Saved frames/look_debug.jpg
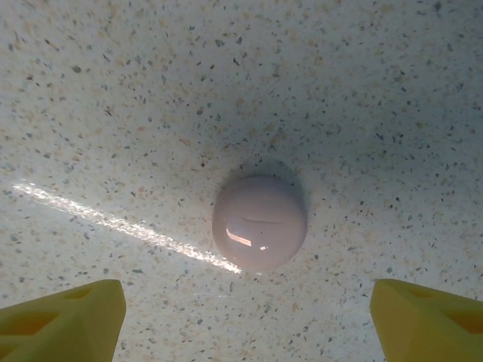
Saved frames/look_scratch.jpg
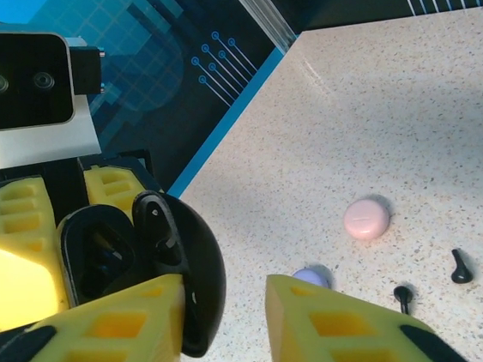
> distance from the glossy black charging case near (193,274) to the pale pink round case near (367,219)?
13.0 in
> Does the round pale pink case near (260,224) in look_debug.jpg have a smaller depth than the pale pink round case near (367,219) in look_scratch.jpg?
yes
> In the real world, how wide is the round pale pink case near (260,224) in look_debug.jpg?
1.9 in
